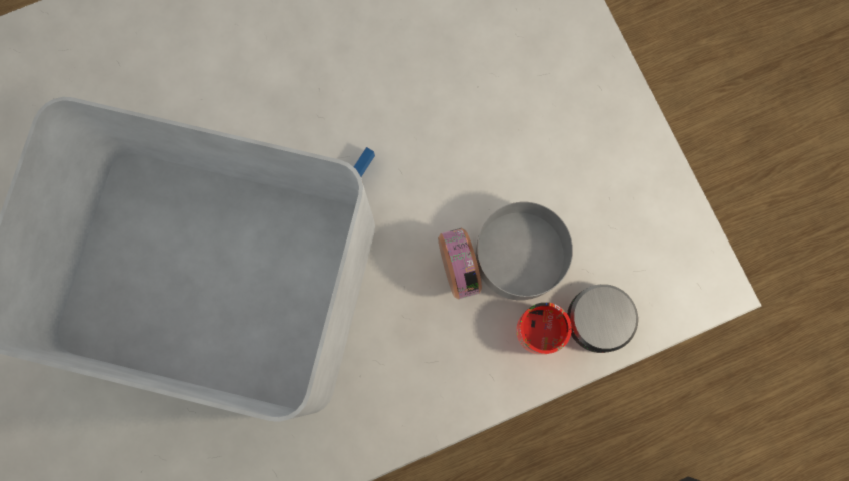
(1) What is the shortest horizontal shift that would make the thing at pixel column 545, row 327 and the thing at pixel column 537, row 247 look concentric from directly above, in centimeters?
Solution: 10.0 cm
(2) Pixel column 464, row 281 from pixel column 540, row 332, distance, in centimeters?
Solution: 13.3 cm
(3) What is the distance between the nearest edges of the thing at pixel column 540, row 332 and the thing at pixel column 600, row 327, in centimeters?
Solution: 0.5 cm
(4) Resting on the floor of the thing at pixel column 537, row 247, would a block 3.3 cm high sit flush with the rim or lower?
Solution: Yes
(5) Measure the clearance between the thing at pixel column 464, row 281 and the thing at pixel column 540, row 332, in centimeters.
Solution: 5.9 cm
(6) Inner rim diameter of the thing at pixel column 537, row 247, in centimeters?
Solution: 11.6 cm
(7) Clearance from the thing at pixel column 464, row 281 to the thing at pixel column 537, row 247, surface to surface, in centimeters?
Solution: 0.5 cm
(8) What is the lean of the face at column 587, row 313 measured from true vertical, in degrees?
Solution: 90 deg
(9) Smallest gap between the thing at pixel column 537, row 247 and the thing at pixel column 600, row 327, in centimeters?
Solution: 2.9 cm
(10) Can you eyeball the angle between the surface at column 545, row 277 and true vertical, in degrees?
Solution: 90 deg
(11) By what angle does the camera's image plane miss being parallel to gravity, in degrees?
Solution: 79 deg
